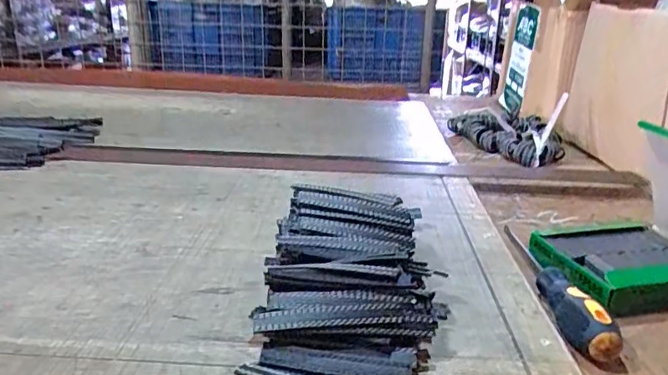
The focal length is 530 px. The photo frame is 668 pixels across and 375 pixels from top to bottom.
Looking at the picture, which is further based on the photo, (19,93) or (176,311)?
(19,93)

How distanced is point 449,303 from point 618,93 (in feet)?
1.726

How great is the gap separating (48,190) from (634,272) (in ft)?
1.979

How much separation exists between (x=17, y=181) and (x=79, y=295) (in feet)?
0.973

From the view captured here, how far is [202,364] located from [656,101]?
2.111ft

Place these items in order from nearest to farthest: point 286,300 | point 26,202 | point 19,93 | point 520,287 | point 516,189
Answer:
point 286,300, point 520,287, point 26,202, point 516,189, point 19,93

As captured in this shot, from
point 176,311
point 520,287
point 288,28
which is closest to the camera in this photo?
point 176,311

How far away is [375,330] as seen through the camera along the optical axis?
32.7cm

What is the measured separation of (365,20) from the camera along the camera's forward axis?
1439 millimetres

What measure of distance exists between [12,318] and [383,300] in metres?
0.260

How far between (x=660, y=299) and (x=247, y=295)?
339 millimetres

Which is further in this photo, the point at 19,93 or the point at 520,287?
the point at 19,93

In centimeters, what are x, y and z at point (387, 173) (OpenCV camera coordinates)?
(6.9, -1.8, 68.4)

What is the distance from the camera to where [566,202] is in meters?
0.672

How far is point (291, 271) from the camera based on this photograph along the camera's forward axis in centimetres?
36.0

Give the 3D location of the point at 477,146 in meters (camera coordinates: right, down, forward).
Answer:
(0.238, -0.069, 0.871)

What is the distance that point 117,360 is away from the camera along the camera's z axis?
332 millimetres

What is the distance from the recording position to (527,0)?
1.095 m

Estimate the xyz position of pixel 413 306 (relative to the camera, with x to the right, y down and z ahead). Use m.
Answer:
(0.051, 0.077, 0.338)

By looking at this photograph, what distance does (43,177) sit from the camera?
64.1 cm

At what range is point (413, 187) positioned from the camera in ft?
2.110

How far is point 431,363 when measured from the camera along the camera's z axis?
0.336m

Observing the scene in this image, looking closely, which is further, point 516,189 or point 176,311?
point 516,189
